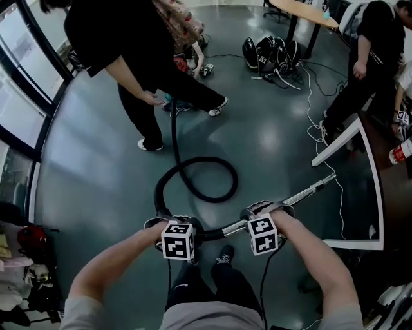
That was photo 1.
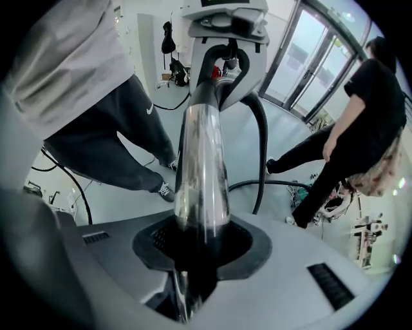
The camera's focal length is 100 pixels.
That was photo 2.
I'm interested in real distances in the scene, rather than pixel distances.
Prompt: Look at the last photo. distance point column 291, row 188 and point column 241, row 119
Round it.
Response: roughly 124 centimeters

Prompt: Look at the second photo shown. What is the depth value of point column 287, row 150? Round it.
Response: roughly 128 centimeters

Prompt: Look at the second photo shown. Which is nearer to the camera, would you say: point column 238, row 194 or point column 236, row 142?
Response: point column 238, row 194

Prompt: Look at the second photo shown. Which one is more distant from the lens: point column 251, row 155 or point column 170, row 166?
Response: point column 251, row 155

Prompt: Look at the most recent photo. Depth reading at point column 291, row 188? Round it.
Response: roughly 95 centimeters

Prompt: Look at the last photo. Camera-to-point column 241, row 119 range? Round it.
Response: roughly 145 centimeters

